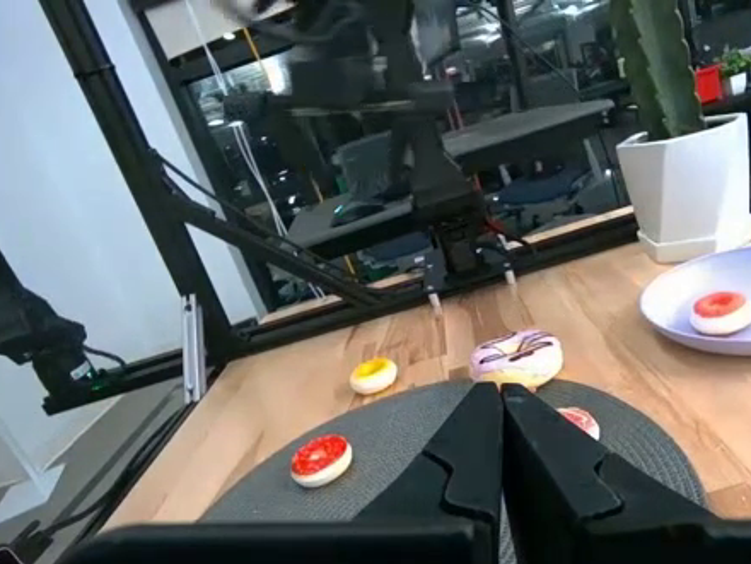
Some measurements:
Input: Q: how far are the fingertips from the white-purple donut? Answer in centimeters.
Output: 36.6 cm.
